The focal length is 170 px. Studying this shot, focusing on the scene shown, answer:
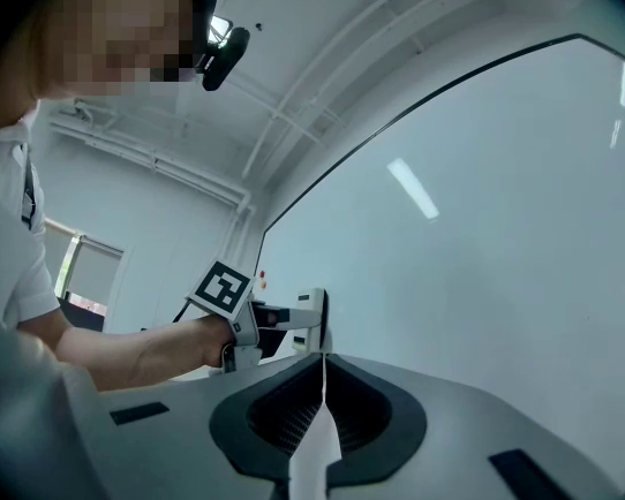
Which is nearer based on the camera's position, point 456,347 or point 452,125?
point 456,347

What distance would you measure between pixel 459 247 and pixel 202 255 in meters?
2.433

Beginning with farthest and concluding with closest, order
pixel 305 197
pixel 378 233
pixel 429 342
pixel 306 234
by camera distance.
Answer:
1. pixel 305 197
2. pixel 306 234
3. pixel 378 233
4. pixel 429 342

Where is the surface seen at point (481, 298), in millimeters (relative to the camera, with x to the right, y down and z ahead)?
(158, 43, 115)

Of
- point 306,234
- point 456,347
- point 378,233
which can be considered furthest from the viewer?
point 306,234

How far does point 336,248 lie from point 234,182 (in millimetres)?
2492

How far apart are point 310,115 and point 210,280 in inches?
79.84

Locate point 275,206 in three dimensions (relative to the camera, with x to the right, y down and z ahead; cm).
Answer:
(-52.2, -60.2, 238.6)

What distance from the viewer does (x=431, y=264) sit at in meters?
0.172

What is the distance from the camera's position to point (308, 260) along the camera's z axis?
1.329ft

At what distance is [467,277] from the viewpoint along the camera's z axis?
0.134m

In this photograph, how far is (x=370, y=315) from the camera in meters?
0.216

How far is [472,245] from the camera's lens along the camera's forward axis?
0.455ft

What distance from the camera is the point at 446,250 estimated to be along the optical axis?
16.1 centimetres

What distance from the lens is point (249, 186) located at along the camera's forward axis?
2632mm

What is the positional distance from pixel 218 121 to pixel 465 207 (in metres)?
2.954

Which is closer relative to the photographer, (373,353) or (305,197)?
(373,353)

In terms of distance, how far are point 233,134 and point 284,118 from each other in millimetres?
1226

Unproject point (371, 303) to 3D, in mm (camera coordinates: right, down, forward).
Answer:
(81, 74, 222)

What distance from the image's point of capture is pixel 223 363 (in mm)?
202

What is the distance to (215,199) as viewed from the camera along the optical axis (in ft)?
7.499

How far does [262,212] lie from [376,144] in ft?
8.269

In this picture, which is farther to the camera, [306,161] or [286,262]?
[306,161]
